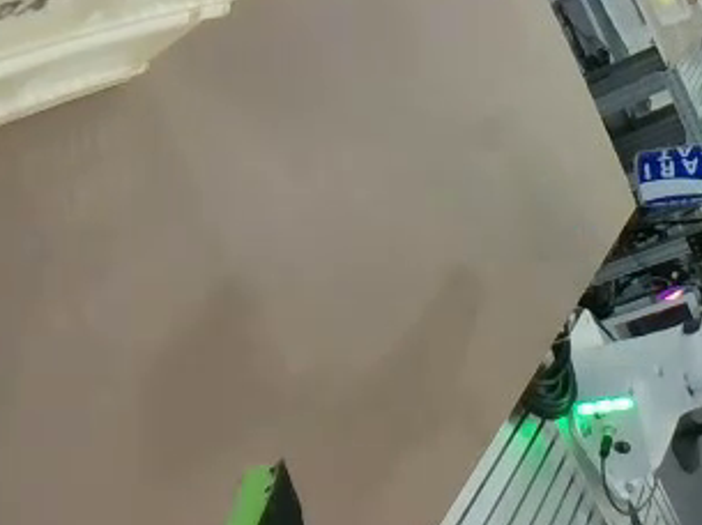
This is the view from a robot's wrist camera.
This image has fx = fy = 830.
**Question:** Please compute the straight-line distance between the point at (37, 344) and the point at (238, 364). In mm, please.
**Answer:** 141 mm

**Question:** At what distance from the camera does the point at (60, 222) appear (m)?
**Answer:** Roughly 0.433 m from the viewpoint.

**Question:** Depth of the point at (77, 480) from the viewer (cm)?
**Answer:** 39.0 cm from the camera.

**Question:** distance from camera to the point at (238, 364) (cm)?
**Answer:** About 50.8 cm.

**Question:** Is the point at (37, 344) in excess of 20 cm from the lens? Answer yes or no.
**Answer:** Yes.

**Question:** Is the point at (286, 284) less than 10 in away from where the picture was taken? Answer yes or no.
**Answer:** No.

